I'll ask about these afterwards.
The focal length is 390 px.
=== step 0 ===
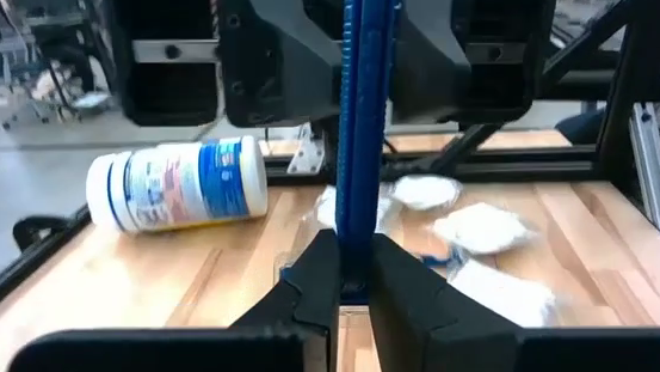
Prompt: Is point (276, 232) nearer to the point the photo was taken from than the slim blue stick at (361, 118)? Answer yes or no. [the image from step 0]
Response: No.

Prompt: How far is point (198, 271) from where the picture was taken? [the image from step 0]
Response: It's roughly 0.437 m from the lens.

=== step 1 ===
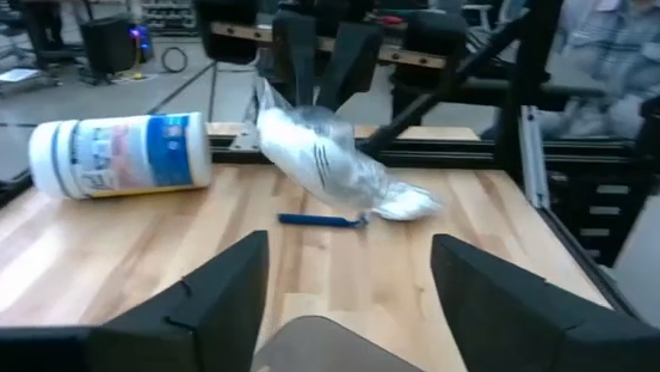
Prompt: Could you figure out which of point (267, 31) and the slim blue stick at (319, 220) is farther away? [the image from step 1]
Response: The slim blue stick at (319, 220), by depth.

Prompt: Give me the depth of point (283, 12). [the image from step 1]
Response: Roughly 0.262 m from the viewpoint.

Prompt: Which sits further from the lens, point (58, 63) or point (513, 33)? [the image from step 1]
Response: That's point (58, 63).

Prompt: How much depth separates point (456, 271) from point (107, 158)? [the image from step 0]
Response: Point (107, 158) sits 0.090 m further back.

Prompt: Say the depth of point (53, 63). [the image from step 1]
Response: 3.839 m.

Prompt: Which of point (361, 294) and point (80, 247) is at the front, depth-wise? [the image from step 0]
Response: Should be point (361, 294).

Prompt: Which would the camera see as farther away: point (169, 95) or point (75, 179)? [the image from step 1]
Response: Point (169, 95).

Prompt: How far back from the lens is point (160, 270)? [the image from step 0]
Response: Approximately 0.442 m.

